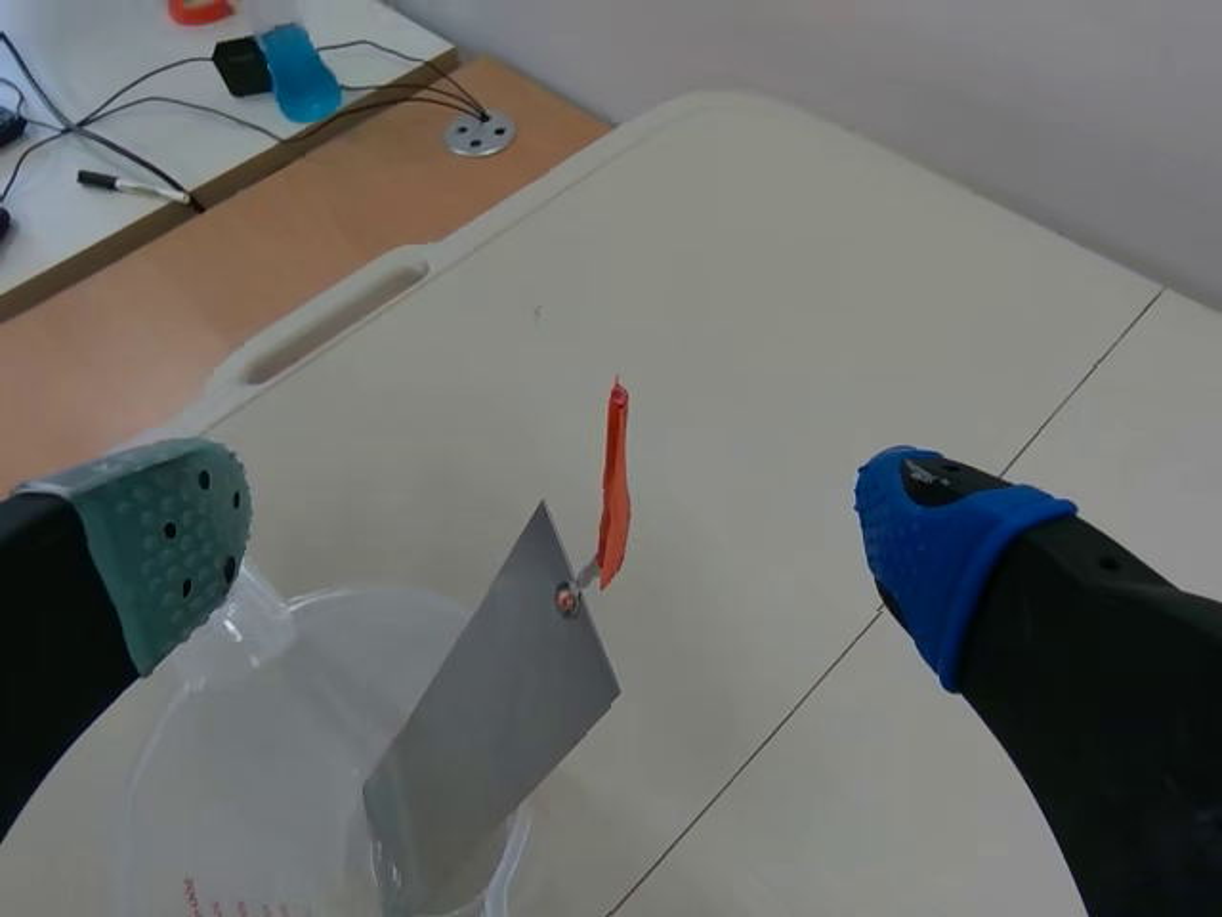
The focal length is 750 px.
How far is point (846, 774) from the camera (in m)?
0.236
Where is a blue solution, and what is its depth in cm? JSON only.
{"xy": [302, 85], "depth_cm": 79.1}
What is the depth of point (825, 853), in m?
0.225
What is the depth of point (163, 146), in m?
0.793
